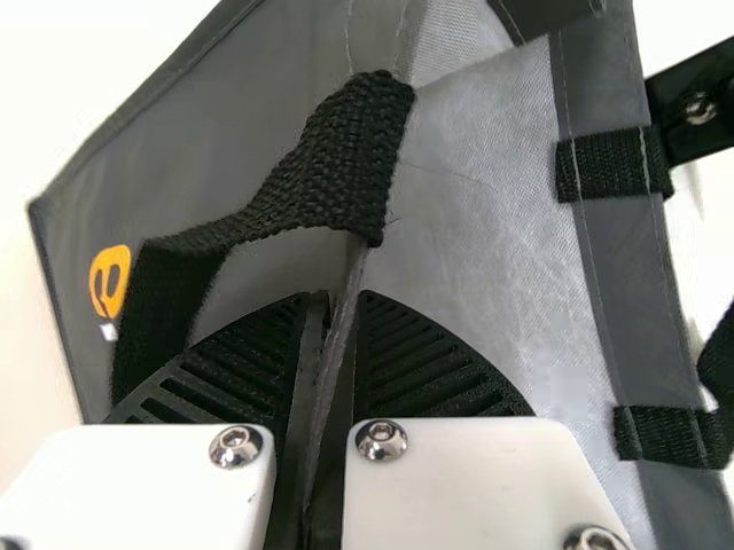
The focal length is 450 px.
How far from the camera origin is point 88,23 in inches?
17.80

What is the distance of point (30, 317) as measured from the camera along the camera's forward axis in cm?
37.7

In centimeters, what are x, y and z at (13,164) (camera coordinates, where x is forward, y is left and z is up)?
(39.1, 31.1, 9.7)

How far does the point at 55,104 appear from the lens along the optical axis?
42.2 cm

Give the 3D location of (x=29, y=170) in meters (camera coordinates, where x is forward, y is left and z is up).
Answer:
(0.398, 0.302, 0.093)

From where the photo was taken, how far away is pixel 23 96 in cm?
40.6

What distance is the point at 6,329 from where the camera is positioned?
365mm

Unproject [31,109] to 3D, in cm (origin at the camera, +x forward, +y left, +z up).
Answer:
(40.8, 30.8, 15.1)

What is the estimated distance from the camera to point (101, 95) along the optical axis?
0.449 meters

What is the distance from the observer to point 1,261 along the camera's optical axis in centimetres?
37.3

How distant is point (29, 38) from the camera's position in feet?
1.374

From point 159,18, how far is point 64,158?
0.517 ft

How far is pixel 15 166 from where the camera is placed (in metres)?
0.392

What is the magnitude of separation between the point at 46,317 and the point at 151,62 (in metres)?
0.258
